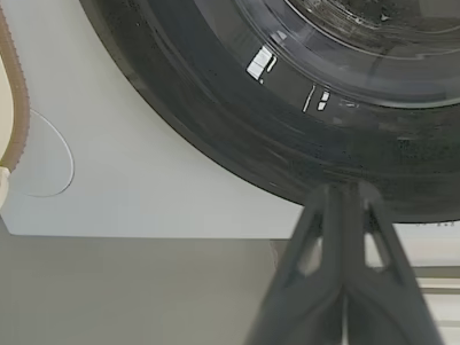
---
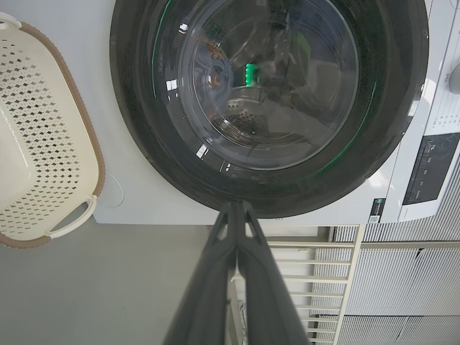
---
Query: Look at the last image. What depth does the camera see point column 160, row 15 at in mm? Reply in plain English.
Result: Approximately 332 millimetres.
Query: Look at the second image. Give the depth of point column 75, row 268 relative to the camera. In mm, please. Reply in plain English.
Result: Roughly 559 millimetres from the viewpoint.
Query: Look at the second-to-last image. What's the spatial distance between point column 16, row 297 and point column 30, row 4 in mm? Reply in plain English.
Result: Around 361 millimetres, point to point.
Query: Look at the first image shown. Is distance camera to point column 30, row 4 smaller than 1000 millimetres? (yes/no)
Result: yes
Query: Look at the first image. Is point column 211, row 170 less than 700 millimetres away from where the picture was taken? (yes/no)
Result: yes
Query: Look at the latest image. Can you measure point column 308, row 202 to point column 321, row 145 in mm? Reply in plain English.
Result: That's roughly 105 millimetres.
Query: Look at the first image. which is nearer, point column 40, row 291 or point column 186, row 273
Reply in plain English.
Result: Point column 40, row 291, by the look of it.
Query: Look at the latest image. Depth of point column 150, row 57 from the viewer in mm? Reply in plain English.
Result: That's 360 millimetres.
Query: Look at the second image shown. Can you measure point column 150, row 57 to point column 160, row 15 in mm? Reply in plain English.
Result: ~61 millimetres
